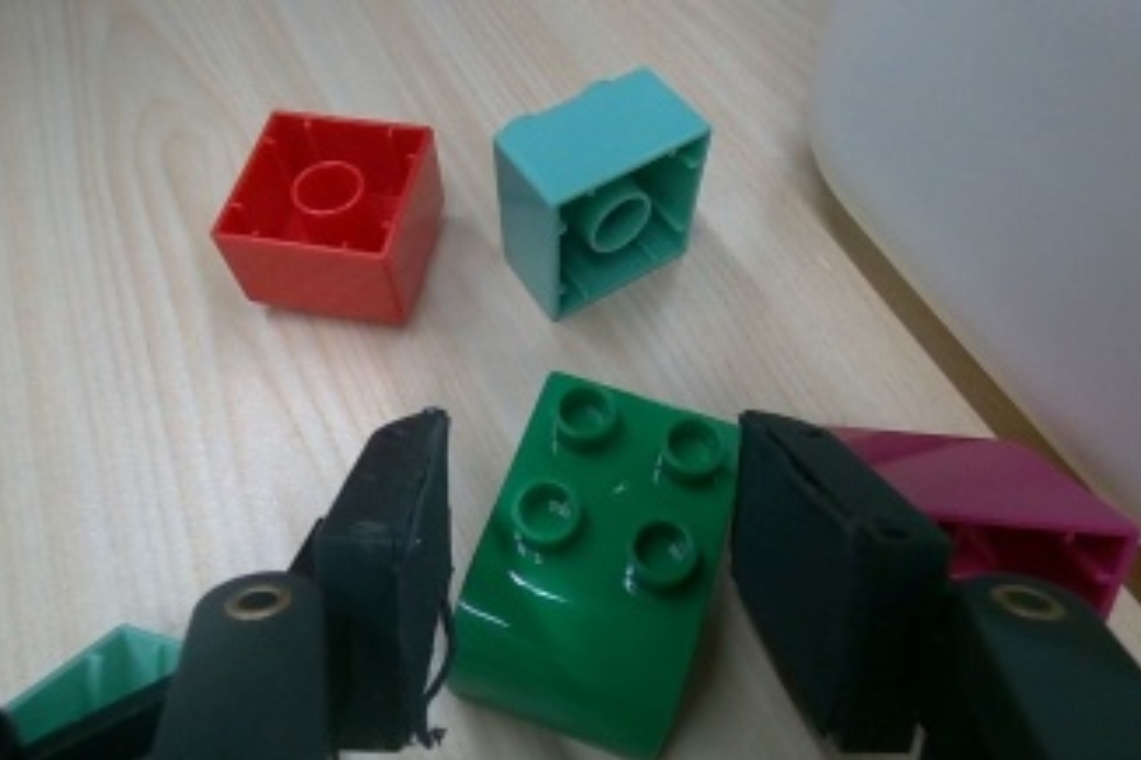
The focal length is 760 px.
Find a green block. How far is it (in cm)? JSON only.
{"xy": [593, 572], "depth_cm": 10.2}
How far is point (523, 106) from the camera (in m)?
0.173
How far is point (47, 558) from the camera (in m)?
0.126
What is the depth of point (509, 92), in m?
0.176
